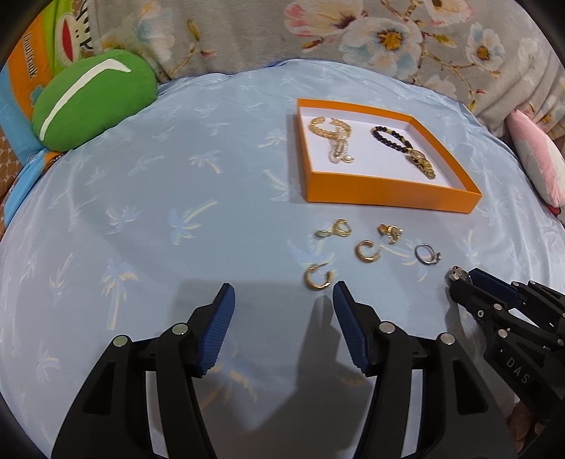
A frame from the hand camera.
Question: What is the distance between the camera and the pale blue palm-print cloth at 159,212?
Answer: 17.4 centimeters.

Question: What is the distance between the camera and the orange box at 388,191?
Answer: 17.1 centimeters.

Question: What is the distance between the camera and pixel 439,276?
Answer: 13.9 centimeters.

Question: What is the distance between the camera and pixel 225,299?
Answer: 10.3 centimeters.

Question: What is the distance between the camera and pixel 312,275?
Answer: 14.1 centimeters.

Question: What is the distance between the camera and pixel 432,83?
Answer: 40.3 centimeters.

